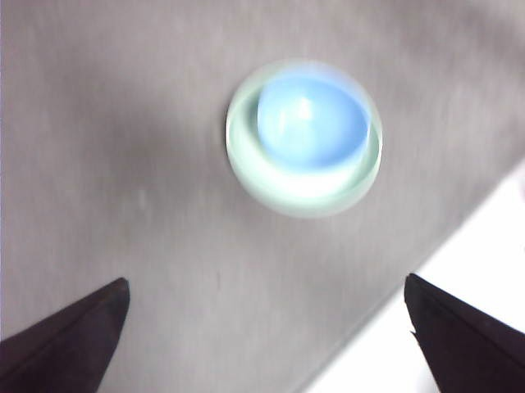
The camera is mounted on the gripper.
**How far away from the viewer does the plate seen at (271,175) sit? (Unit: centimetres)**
I'd say 46.5 centimetres.

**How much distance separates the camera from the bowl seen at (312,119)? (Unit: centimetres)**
The bowl seen at (312,119) sits about 49.0 centimetres away.

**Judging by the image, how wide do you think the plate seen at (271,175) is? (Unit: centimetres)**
About 21.2 centimetres across.

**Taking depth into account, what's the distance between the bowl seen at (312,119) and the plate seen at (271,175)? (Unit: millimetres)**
It's about 97 millimetres.

